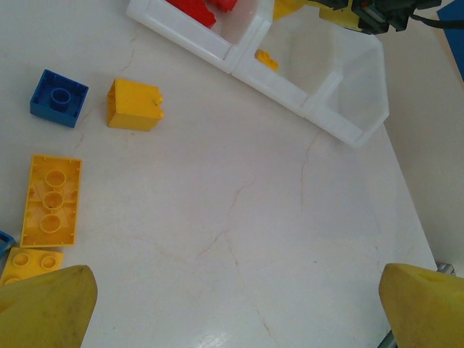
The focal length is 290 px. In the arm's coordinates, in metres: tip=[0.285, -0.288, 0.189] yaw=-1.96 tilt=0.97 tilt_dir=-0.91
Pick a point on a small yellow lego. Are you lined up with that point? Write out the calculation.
Small yellow lego: at (26, 264)
Going straight down, the gripper lands at: (109, 278)
Offset right in the image ≈ -0.057 m
Offset up in the image ≈ 0.009 m
Image right, in the arm's axes = (cos(yaw), sin(yaw)) = (cos(-1.96), sin(-1.96)) = (-0.379, -0.925)
Image up, in the arm's axes = (-sin(yaw), cos(yaw)) = (0.925, -0.379)
Move = offset right × image right + offset up × image up = -0.057 × (-0.379, -0.925) + 0.009 × (0.925, -0.379) = (0.030, 0.049) m
Target = tip + move = (0.285, -0.288) + (0.030, 0.049) = (0.315, -0.239) m
Distance to move = √(0.030² + 0.049²) = 0.057 m
Lined up (within 0.02 m)? 0.057 ≥ 0.02, so no
